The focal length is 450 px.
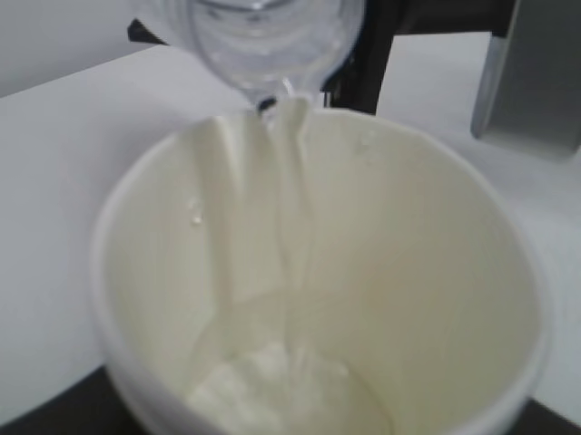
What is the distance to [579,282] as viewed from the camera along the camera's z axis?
0.21 metres

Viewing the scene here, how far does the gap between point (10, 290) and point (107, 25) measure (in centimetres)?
25.4

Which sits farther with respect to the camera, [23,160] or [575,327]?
[23,160]

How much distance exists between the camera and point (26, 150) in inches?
11.30

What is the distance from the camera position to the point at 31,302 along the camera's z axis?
0.642ft

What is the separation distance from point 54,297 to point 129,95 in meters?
0.19

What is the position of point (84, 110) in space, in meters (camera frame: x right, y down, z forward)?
(-0.149, -0.067, 0.327)

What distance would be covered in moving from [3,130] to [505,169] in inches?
12.95

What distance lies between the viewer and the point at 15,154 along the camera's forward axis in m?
0.28

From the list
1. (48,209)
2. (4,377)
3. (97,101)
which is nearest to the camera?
(4,377)

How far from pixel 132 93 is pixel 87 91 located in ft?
0.11

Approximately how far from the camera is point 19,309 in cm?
19.3

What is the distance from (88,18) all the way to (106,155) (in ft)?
0.48

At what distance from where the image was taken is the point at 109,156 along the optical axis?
0.28 meters

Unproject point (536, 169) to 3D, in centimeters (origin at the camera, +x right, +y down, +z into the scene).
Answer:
(15.0, -2.0, 27.6)

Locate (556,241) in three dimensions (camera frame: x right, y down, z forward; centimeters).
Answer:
(13.6, 2.0, 22.9)

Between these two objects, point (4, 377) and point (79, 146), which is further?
point (79, 146)

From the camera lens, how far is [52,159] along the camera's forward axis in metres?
0.28

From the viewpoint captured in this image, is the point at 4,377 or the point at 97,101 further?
the point at 97,101

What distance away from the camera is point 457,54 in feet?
1.34

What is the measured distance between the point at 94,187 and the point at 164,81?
140 millimetres

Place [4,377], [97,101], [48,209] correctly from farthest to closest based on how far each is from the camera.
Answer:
[97,101], [48,209], [4,377]

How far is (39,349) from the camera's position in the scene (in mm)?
178
